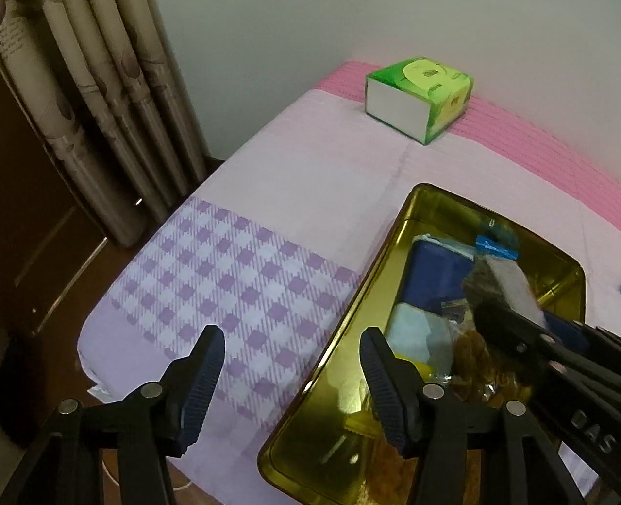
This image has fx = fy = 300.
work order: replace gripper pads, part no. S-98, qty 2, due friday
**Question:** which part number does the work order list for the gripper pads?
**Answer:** the work order lists part number S-98.

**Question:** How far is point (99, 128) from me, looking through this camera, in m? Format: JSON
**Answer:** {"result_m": 0.580}

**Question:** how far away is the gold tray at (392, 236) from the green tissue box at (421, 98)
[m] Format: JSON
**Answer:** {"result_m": 0.192}

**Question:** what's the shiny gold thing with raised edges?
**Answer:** a metallic gold tray

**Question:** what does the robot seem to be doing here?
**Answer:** picking up or placing a packaged item

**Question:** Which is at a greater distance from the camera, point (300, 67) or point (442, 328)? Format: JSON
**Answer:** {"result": "point (300, 67)"}

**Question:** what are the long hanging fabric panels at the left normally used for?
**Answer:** they're curtains, normally used to cover a window or doorway for privacy or to block light.

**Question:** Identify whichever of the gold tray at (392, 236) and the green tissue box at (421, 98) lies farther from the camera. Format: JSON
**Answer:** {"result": "green tissue box"}

